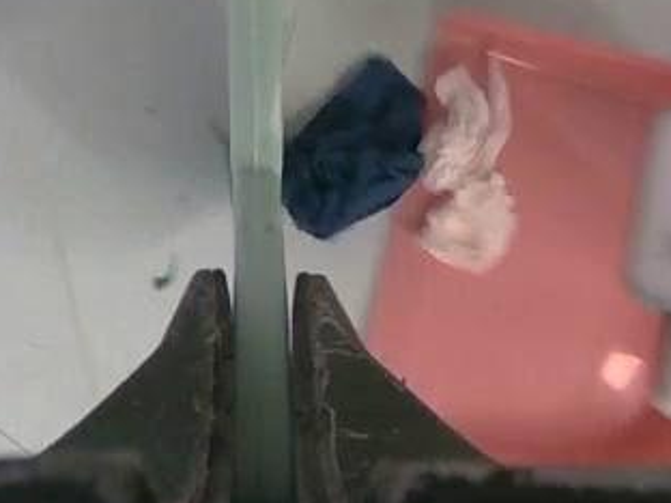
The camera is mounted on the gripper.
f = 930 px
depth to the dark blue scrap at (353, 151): 11.4 in
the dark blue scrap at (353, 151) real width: 1.5 in
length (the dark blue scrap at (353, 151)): 2.3 in
